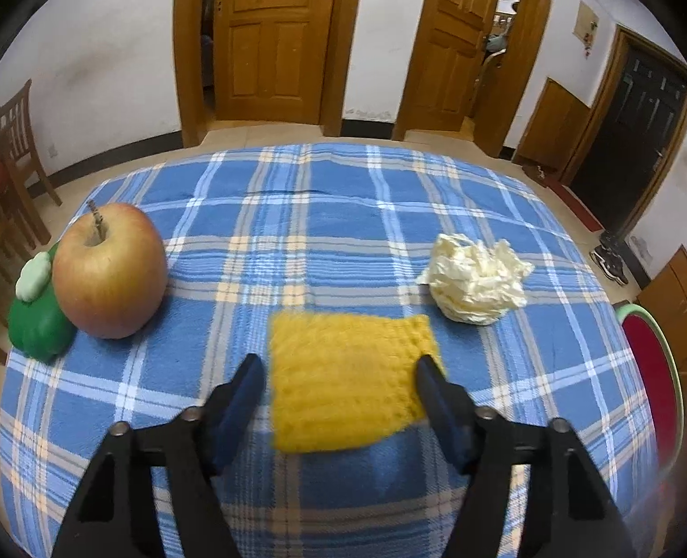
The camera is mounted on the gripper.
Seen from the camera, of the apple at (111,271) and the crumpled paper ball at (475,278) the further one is the crumpled paper ball.
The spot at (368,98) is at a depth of 1.405 m.
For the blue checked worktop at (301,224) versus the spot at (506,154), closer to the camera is the blue checked worktop at (301,224).
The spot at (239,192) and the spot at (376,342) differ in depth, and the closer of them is the spot at (376,342).
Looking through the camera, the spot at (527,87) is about 1.342 m away.
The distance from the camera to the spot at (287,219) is 0.185 m.
